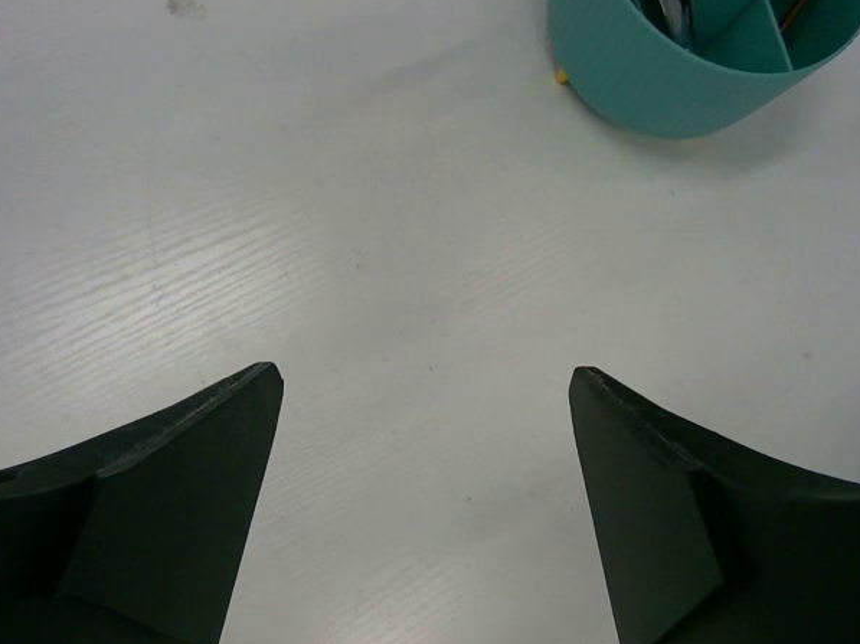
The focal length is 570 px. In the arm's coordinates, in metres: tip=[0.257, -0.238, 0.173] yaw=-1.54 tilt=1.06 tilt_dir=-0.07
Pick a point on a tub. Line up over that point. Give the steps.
Tub: pixel (667, 88)
Where the gripper would land: (383, 392)
Gap right in the image ~ 0.131 m
Gap up in the image ~ 0.148 m
Image right, in the arm's axes = (cos(yaw), sin(yaw)) = (cos(-1.54), sin(-1.54)) = (0.031, -1.000)
Image up, in the arm's axes = (-sin(yaw), cos(yaw)) = (1.000, 0.031)
Move = gap right * image right + gap up * image up = 0.131 * (0.031, -1.000) + 0.148 * (1.000, 0.031) = (0.152, -0.126) m
Target = tip + move = (0.257, -0.238) + (0.152, -0.126) = (0.409, -0.364) m
Length of the move = sqrt(0.152**2 + (-0.126)**2) = 0.197 m
Lined up already (within 0.02 m)? 0.197 >= 0.02, so no
